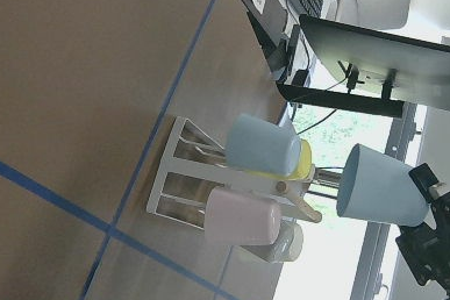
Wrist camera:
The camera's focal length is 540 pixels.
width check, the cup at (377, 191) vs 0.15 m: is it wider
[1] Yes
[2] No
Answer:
[2] No
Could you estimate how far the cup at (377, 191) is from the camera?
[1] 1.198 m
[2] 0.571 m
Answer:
[2] 0.571 m
